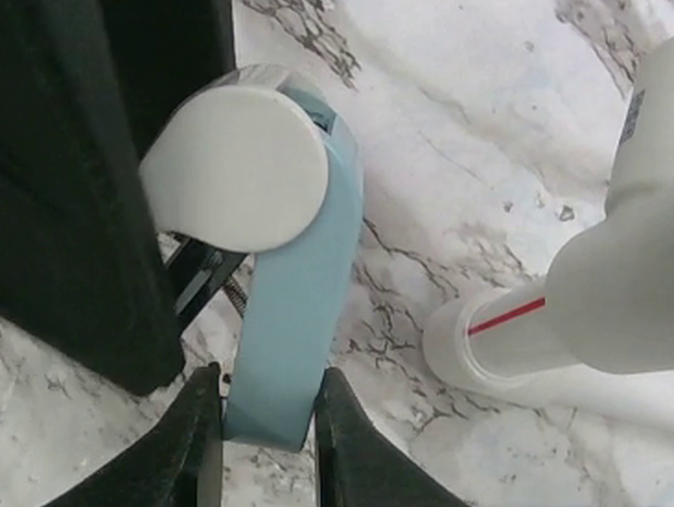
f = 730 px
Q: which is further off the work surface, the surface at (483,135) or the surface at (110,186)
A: the surface at (110,186)
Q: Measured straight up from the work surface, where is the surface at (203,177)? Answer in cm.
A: 17.1 centimeters
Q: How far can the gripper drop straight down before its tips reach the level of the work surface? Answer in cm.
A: 12.6 centimeters
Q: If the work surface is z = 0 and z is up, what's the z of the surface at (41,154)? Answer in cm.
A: 18.6 centimeters
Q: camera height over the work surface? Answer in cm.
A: 27.6 centimeters
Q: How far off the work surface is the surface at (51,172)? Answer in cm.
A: 18.4 centimeters
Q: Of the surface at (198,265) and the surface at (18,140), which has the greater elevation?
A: the surface at (18,140)
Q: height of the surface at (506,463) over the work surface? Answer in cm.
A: 0.0 centimeters
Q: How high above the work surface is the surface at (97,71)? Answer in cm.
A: 19.2 centimeters
